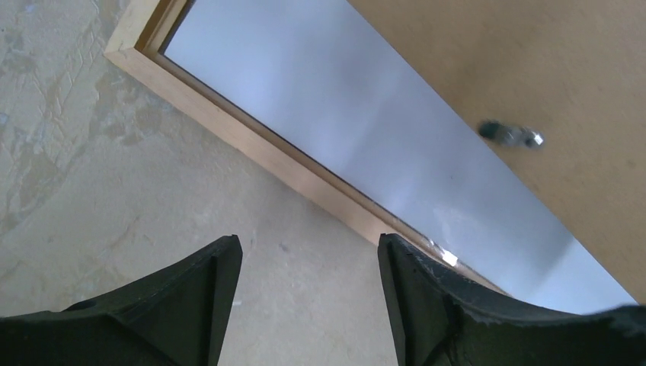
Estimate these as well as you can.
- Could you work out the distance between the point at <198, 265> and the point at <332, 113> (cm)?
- approximately 13.3 centimeters
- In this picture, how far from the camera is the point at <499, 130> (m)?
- approximately 0.120 meters
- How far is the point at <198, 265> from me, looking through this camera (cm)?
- approximately 10.1 centimeters
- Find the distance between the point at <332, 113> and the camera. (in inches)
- approximately 8.1 inches
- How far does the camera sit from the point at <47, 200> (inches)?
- approximately 8.8 inches
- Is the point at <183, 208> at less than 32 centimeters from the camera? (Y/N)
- Y
